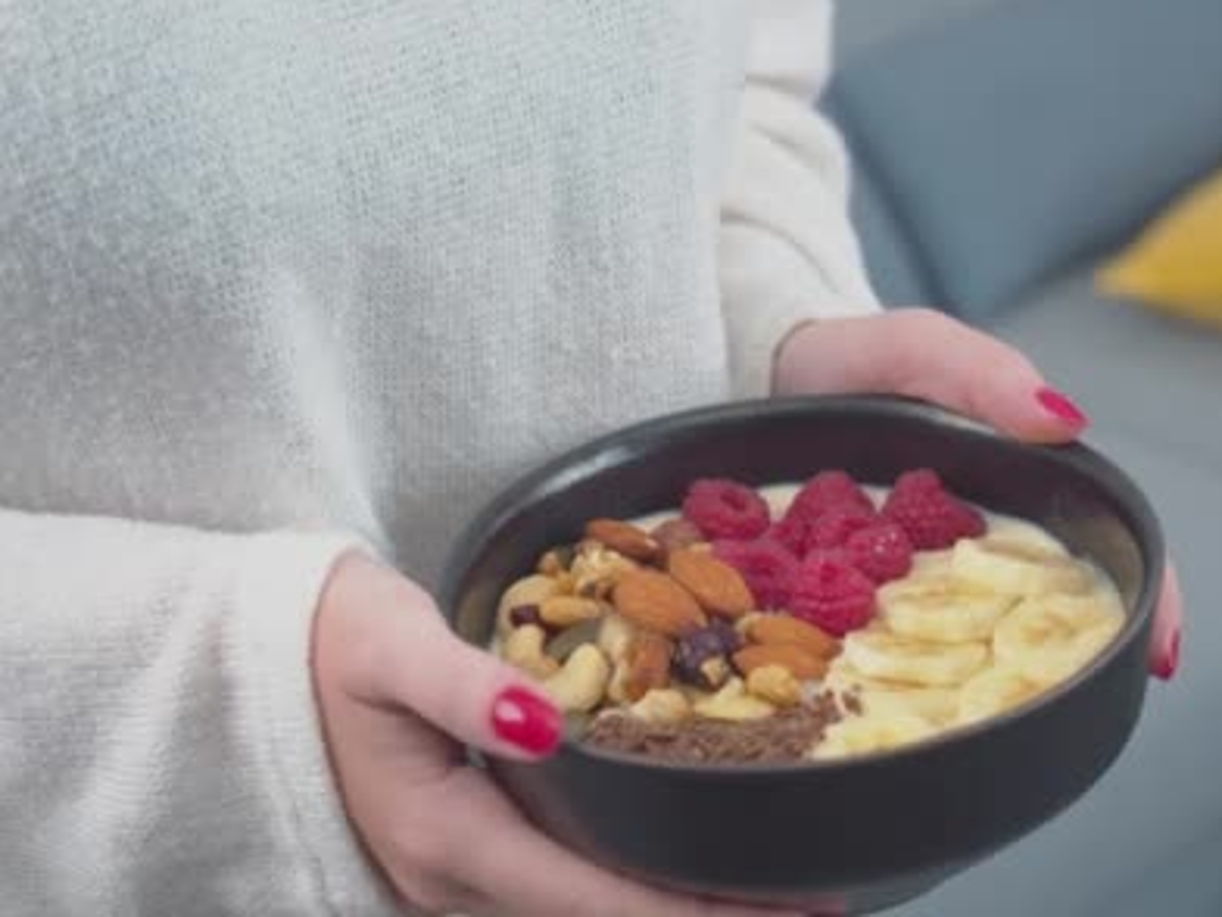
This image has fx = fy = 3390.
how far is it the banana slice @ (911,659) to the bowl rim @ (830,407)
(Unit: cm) approx. 8.9 cm
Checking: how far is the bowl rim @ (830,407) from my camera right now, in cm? approx. 80.2 cm
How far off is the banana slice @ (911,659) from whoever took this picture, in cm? approx. 73.3 cm
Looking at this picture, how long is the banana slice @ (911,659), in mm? approx. 30 mm
